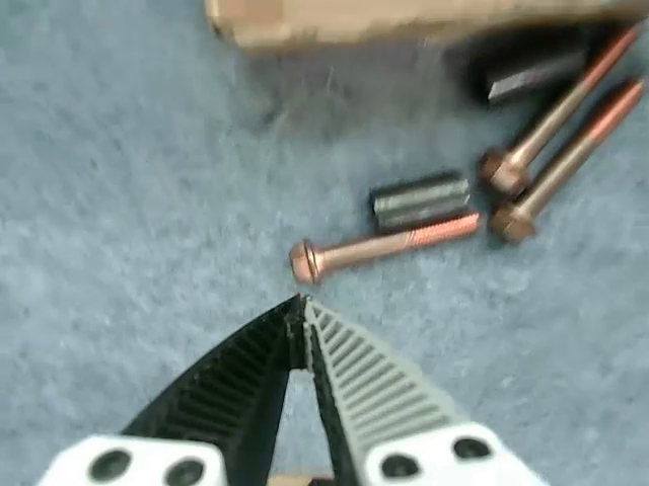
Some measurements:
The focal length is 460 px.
**depth check: pixel (269, 170) vs pixel (5, 469), which is farther
Reply in plain English.**
That would be pixel (5, 469).

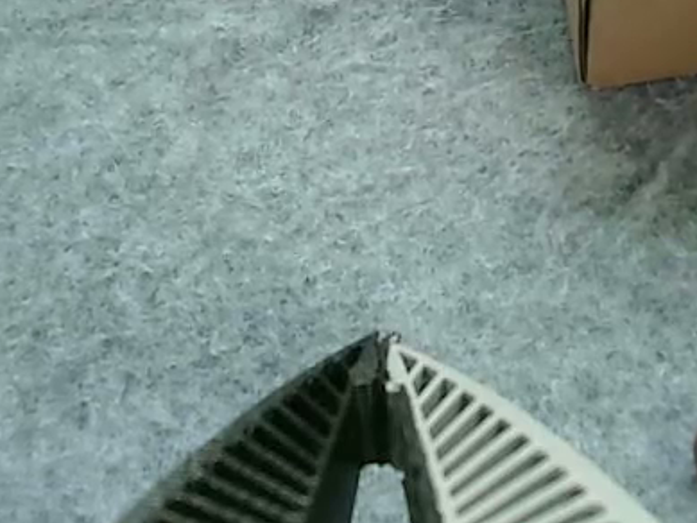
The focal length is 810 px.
**depth check: pixel (230, 520) vs pixel (257, 167), which is farther
Reply in plain English.**
That would be pixel (257, 167).

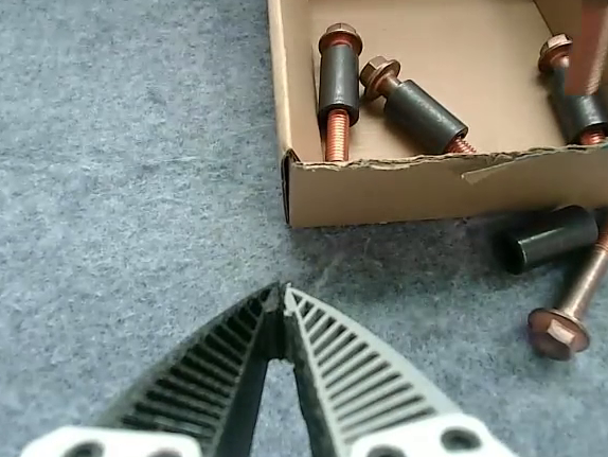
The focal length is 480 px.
**depth check: pixel (564, 244) vs pixel (10, 73), which is farther
Reply in plain English.**
That would be pixel (10, 73).

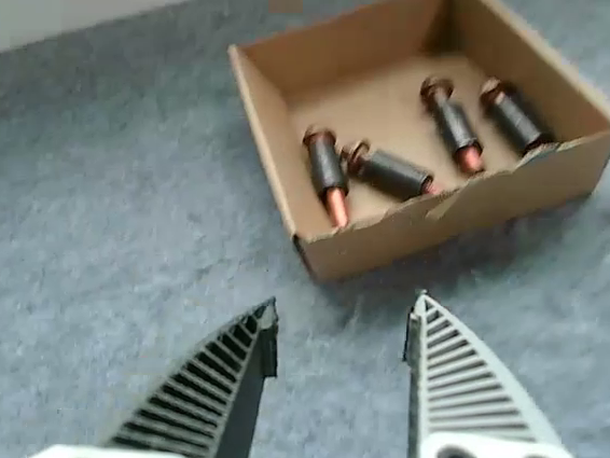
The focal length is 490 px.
**depth check: pixel (210, 296) vs pixel (528, 305), which is farther
Reply in plain English.**
That would be pixel (210, 296).

